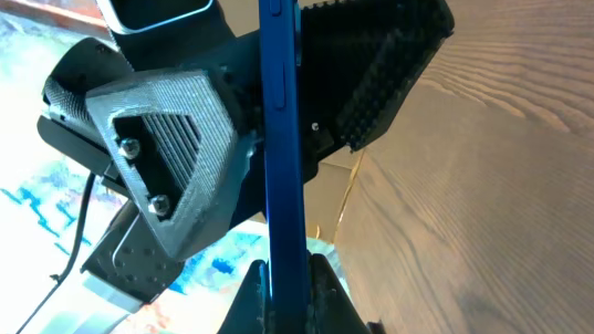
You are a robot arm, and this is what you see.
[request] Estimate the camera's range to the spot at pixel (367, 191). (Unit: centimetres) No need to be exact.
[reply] 80
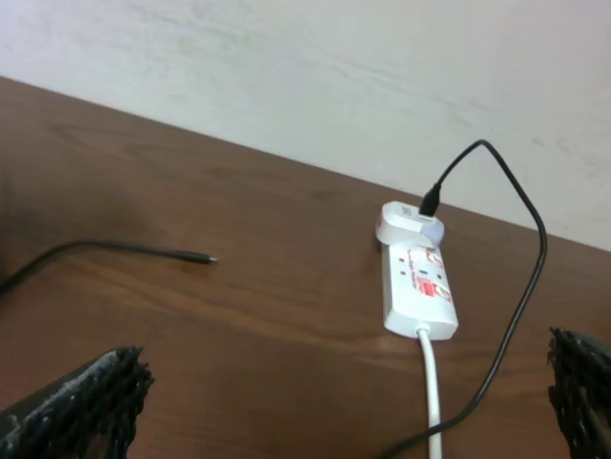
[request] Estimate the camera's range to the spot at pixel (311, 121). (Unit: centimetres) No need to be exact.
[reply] 58
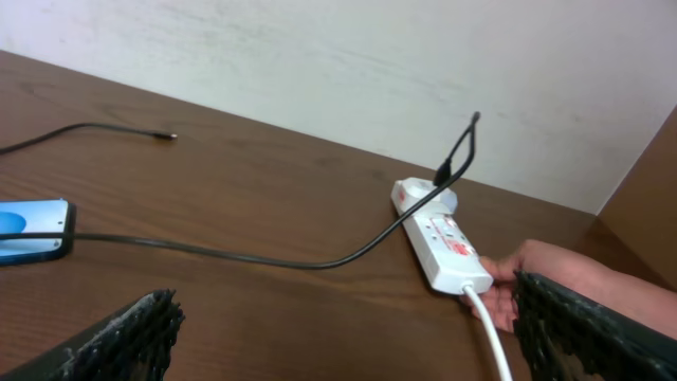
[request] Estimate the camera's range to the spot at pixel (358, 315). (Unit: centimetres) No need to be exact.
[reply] 30
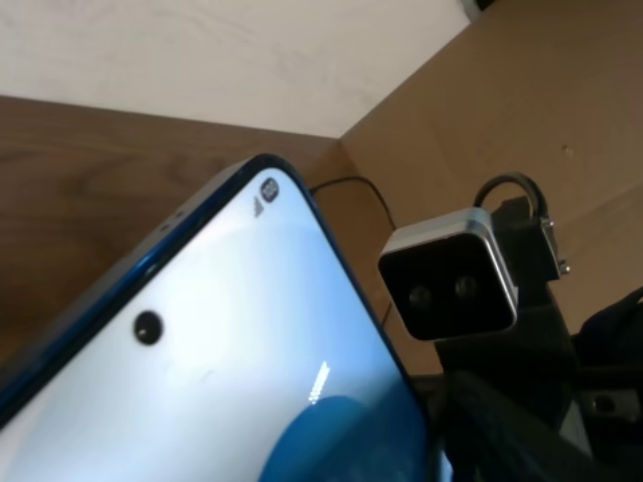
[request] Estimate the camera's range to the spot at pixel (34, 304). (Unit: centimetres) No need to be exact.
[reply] 32
